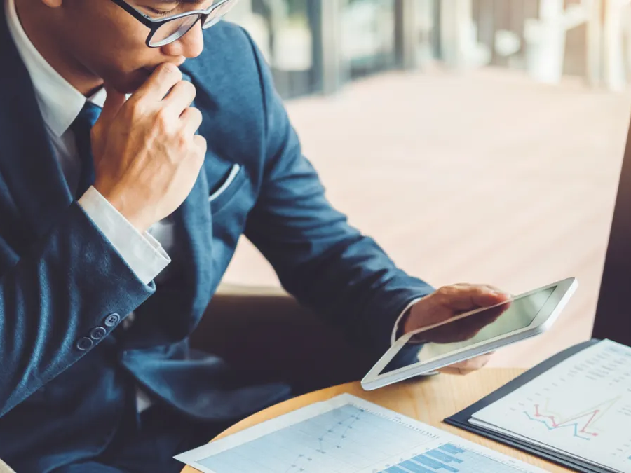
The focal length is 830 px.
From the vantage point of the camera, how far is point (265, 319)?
1548 mm

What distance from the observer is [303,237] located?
58.9 inches

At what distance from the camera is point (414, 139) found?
20.9ft

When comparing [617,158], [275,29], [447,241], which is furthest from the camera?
[275,29]

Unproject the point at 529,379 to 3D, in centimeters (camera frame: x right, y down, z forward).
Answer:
(31, 21, 122)

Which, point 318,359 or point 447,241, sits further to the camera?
point 447,241

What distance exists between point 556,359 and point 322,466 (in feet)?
1.51

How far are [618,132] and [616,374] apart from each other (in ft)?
18.7

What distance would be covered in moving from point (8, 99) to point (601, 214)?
3981 mm

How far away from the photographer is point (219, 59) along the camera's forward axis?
4.54ft

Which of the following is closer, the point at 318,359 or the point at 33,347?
the point at 33,347

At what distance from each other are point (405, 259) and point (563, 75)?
6.14m

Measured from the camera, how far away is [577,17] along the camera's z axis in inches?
361

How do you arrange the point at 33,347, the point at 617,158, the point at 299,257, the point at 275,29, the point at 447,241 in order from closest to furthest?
the point at 33,347
the point at 299,257
the point at 447,241
the point at 617,158
the point at 275,29

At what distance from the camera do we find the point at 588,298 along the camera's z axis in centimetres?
356

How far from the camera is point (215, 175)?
1.39 meters

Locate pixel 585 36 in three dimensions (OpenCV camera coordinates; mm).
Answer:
(2908, -2158, 9024)

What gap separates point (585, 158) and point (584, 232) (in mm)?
1631

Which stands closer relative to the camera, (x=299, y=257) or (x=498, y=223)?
(x=299, y=257)

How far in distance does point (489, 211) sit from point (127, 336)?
363cm

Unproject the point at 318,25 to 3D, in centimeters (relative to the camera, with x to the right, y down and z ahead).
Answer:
(3, -193, 762)

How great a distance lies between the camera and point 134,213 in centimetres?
107

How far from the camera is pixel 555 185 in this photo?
5126mm
